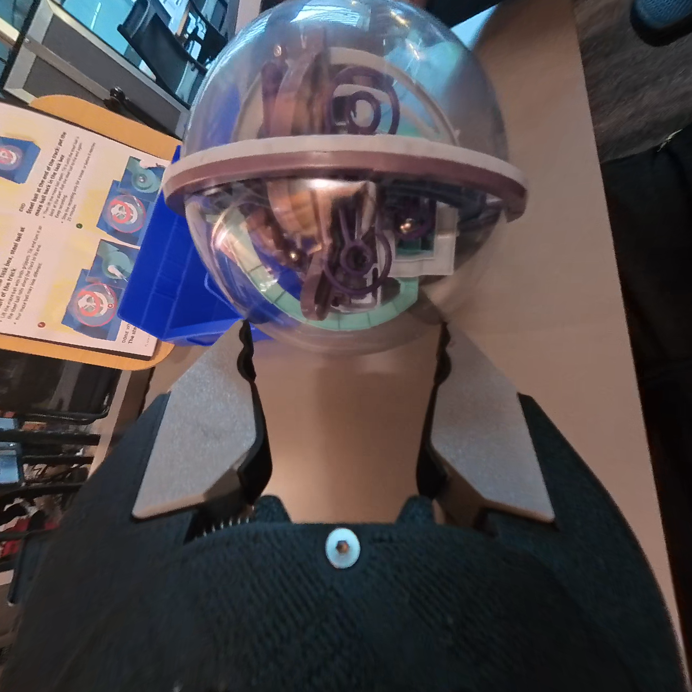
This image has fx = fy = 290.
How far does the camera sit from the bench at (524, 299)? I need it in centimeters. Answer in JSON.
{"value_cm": 16.8}
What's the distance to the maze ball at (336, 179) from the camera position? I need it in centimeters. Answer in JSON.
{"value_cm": 7.3}
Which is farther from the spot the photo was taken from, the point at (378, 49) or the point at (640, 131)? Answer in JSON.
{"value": "point at (640, 131)"}
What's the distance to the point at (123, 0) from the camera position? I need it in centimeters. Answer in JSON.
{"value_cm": 451.0}
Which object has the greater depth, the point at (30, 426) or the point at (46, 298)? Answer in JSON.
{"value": "point at (30, 426)"}
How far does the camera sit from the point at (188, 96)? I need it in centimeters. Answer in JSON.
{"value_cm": 223.2}
